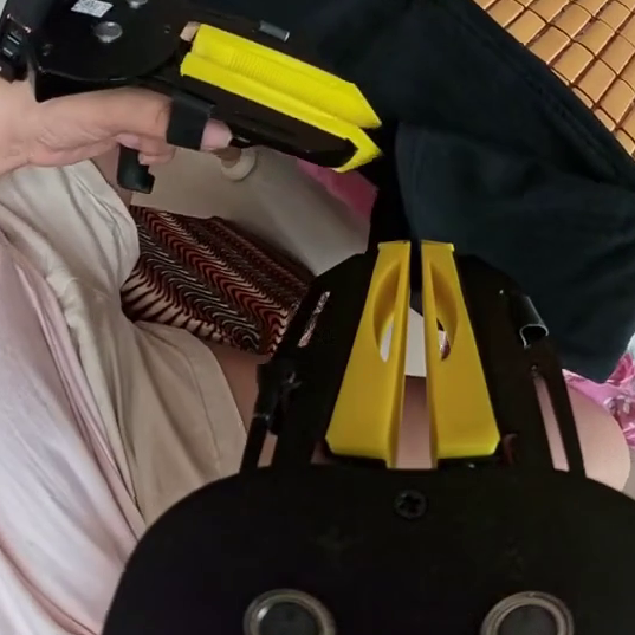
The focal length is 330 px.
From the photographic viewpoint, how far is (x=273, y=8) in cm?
20.7

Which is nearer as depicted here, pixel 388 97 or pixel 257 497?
pixel 257 497

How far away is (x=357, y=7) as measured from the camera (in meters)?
0.18

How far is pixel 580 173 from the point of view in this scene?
0.15 meters

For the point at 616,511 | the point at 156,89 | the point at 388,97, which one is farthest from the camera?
the point at 388,97

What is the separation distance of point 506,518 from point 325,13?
308 mm

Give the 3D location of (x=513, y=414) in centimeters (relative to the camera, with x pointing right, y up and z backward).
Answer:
(3.9, -2.2, -6.1)

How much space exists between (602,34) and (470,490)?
311 mm

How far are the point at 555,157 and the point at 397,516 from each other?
0.727 feet

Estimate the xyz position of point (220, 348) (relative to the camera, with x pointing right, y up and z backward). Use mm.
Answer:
(-80, -26, -275)

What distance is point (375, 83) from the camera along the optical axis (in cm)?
19.1

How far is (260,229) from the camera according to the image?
2.686ft

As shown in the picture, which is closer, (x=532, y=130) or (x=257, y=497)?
(x=257, y=497)

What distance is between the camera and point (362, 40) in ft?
0.61

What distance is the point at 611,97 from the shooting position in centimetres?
13.3

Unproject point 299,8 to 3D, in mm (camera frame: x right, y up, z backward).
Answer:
(-33, 245, -198)

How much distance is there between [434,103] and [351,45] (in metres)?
0.08

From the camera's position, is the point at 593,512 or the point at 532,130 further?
the point at 532,130

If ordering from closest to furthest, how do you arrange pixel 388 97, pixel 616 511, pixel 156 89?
pixel 616 511 → pixel 156 89 → pixel 388 97

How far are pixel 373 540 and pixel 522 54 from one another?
264mm

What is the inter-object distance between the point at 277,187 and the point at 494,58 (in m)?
0.69

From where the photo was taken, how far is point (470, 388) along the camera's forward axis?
0.221 feet

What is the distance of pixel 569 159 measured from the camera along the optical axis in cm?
15.4
